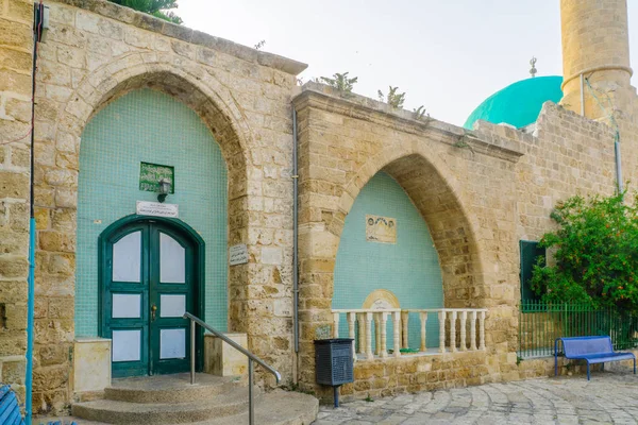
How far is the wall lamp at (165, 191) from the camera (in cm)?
677.7
